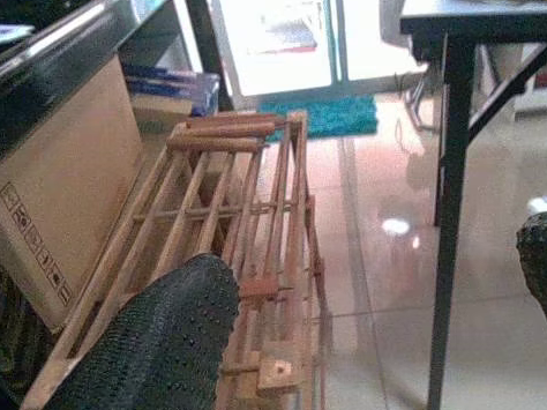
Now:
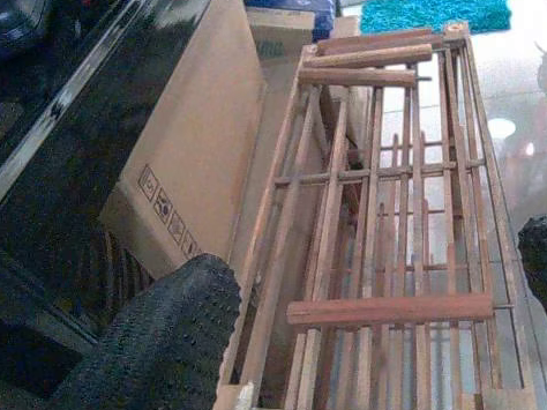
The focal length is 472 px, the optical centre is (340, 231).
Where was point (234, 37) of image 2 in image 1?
[113, 111]
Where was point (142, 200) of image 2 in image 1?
[1, 207]
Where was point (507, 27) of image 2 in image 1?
[374, 131]
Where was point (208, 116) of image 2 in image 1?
[78, 163]
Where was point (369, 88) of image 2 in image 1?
[225, 153]
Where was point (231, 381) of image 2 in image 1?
[67, 357]
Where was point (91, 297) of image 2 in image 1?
out of view
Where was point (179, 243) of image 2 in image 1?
[34, 252]
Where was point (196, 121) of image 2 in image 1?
[65, 164]
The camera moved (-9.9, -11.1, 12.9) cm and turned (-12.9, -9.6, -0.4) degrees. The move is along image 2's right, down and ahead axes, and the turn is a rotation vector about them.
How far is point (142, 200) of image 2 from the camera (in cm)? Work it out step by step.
In image 1: (1, 207)
Lens distortion: small
Corrected for the turn = (1, 207) rotated by (12.9, 9.6, 0.4) degrees = (100, 103)
Shift in y = 103 - 200 = -97 px
Pixels from centre = 103 - 231 = -128 px
Depth = (focal length * move down - pixels from centre * move ahead) / shift = (472 * (-11.1) - (-128) * 12.9) / (-97) = (-5239.2 - (-1651.2)) / (-97) = -3588 / (-97) = 37.0 cm
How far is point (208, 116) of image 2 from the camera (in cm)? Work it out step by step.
In image 1: (78, 163)
Lens distortion: small
Corrected for the turn = (78, 163) rotated by (12.9, 9.6, 0.4) degrees = (163, 57)
Shift in y = 57 - 116 = -59 px
Pixels from centre = 57 - 231 = -174 px
Depth = (focal length * move down - pixels from centre * move ahead) / shift = (472 * (-11.1) - (-174) * 12.9) / (-59) = (-5239.2 - (-2244.6)) / (-59) = -2994.6 / (-59) = 50.8 cm
